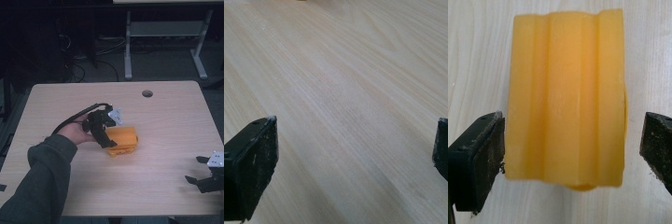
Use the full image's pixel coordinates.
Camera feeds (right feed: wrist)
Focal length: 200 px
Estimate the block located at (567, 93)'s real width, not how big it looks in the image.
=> Around 70 mm, I'd say.
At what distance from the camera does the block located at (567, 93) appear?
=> Estimated at 119 mm.
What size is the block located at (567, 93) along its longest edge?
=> It comes to about 105 mm.
